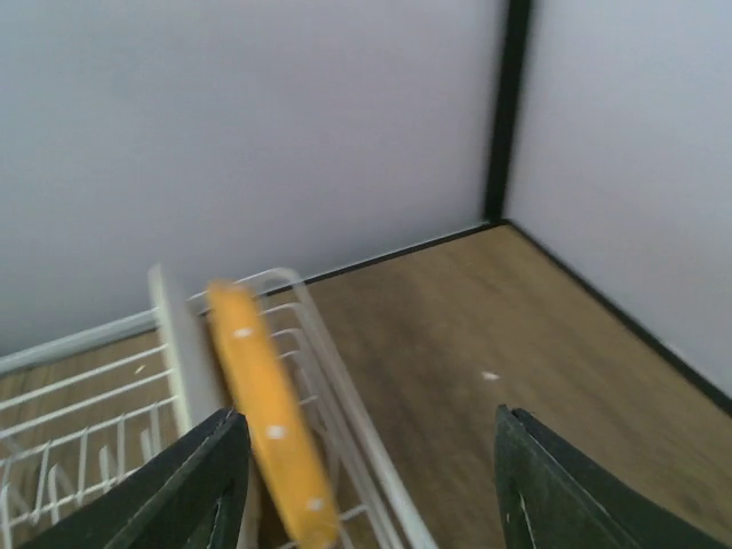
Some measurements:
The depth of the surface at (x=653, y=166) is 0.427 metres.
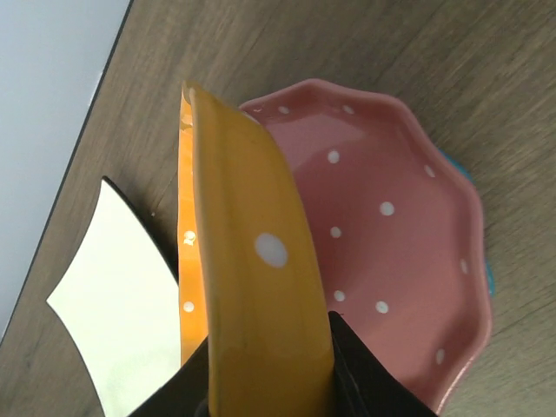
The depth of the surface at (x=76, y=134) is 0.447 metres.
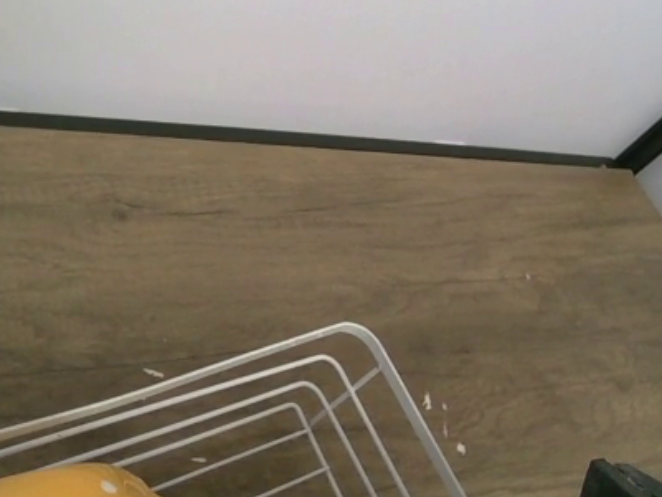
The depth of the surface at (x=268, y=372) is 0.456 metres.
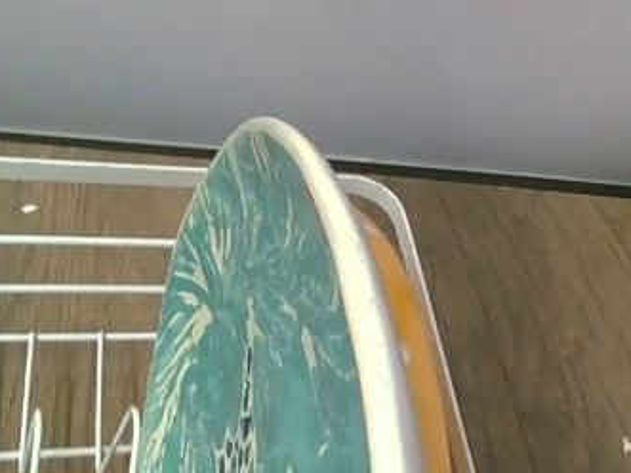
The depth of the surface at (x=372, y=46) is 0.522 metres.
